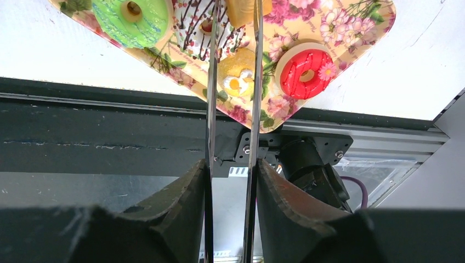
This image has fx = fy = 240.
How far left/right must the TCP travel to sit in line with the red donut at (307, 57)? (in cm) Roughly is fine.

8 to the right

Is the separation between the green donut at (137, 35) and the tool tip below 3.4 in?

No

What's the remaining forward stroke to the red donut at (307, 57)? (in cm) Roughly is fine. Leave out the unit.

14

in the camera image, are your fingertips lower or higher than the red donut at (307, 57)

Lower

